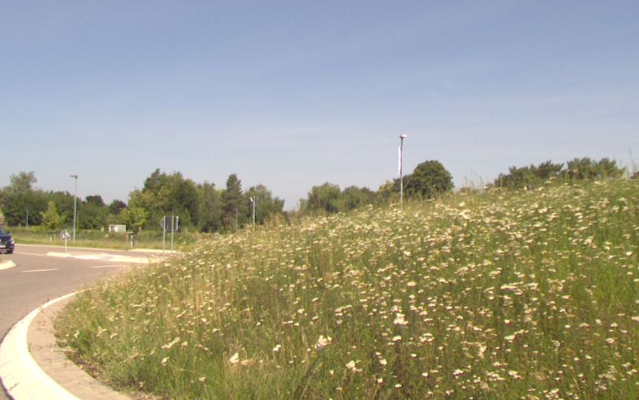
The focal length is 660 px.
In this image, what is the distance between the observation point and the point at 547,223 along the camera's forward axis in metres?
6.97

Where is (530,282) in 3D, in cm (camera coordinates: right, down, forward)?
(182, 69, 576)

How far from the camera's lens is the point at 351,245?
7660mm

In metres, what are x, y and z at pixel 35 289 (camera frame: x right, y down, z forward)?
(-6.70, 2.04, 15.36)

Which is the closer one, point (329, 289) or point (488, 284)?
point (488, 284)

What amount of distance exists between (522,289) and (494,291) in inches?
9.0

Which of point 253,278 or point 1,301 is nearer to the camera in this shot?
point 253,278

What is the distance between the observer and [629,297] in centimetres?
502

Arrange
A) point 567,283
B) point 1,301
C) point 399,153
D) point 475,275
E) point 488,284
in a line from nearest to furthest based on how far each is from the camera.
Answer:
1. point 567,283
2. point 488,284
3. point 475,275
4. point 1,301
5. point 399,153

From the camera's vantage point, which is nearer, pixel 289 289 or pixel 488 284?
pixel 488 284

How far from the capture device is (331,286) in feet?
20.2

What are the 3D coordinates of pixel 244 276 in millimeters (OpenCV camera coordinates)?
(-866, 848, 7546)

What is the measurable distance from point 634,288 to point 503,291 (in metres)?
0.97

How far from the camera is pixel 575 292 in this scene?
212 inches

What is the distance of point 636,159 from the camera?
9987mm

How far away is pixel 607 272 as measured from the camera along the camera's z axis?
520cm

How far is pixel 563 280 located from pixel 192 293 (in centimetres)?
402

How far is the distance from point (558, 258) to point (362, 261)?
2.20m

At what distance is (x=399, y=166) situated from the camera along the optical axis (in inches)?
1430

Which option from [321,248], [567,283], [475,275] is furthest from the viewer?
[321,248]

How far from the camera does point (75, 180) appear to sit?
49.2 m

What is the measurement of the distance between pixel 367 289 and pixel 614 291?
2.17 metres

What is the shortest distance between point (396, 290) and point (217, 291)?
7.44 ft
